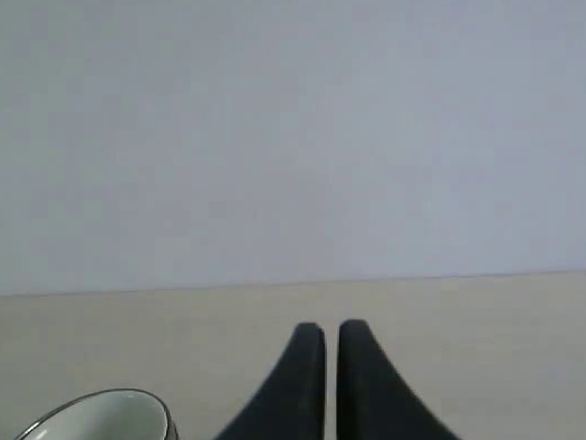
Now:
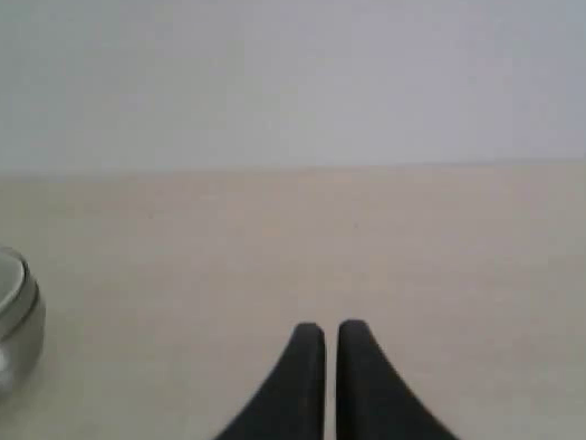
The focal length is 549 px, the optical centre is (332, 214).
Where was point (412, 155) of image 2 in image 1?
[490, 269]
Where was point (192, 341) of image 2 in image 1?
out of view
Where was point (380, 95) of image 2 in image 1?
[456, 218]
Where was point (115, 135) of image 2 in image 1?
[221, 258]
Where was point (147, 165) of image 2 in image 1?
[248, 282]
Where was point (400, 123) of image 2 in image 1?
[476, 241]
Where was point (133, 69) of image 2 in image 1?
[237, 204]
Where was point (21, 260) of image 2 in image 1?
[163, 407]
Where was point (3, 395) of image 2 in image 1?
out of view
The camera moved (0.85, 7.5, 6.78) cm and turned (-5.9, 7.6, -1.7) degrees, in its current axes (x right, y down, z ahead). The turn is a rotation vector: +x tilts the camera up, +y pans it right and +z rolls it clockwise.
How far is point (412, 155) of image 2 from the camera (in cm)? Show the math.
Match in image 1: (490, 269)
Lens distortion: small
With the camera's turn undone = (490, 269) rotated by (5.9, -7.6, 1.7) degrees = (412, 215)
Parallax in y = 215 - 155 = 60 px
Pixels from centre = 215 - 214 = 1 px
Depth = (focal length × move down - pixels from centre × move ahead) / parallax = (549 × 7.5 - 1 × 6.78) / 60 = (4117.5 - 6.78) / 60 = 4110.72 / 60 = 68.5 cm
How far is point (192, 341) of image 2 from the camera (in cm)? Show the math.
Match in image 1: out of view, so can't triangulate
Estimated depth ≈ 42.2 cm
